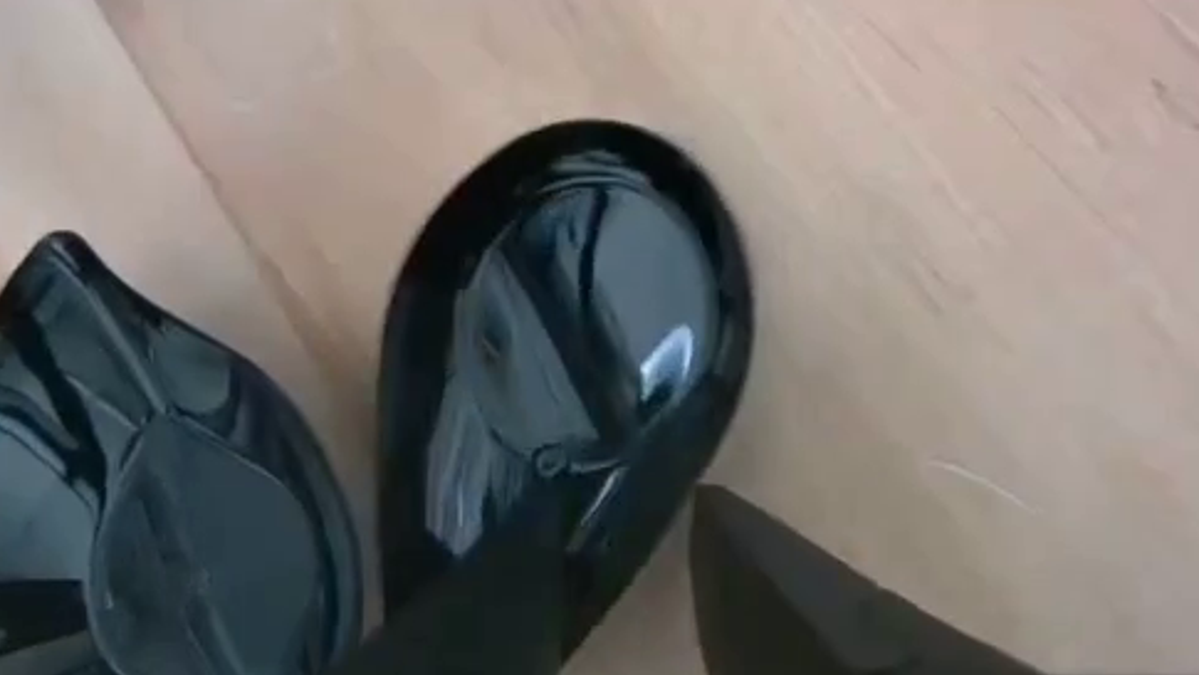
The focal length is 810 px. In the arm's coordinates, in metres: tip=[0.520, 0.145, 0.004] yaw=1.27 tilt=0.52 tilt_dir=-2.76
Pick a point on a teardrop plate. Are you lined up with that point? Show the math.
Teardrop plate: pixel (574, 357)
Where the gripper would land: (632, 519)
Offset right in the image ≈ -0.006 m
Offset up in the image ≈ 0.021 m
Image right, in the arm's axes = (cos(yaw), sin(yaw)) = (cos(1.27), sin(1.27)) = (0.296, 0.955)
Image up, in the arm's axes = (-sin(yaw), cos(yaw)) = (-0.955, 0.296)
Move = offset right × image right + offset up × image up = -0.006 × (0.296, 0.955) + 0.021 × (-0.955, 0.296) = (-0.022, 0.000) m
Target = tip + move = (0.520, 0.145) + (-0.022, 0.000) = (0.498, 0.145) m
Distance to move = √((-0.022)² + 0.000²) = 0.022 m
Lined up (within 0.02 m)? 0.022 ≥ 0.02, so no
